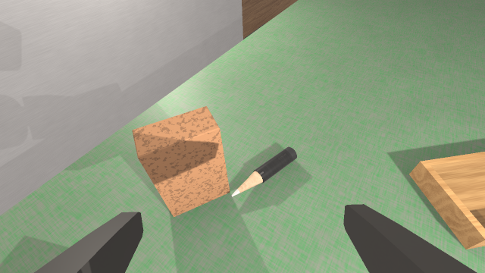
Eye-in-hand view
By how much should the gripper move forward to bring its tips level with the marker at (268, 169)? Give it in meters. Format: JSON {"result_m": 0.149}
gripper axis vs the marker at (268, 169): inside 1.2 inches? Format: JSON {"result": false}
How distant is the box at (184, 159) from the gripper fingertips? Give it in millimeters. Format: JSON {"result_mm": 102}
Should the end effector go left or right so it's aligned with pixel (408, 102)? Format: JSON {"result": "right"}
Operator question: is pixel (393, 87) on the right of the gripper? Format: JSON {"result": true}
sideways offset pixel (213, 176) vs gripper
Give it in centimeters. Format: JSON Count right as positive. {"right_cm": -2.6}
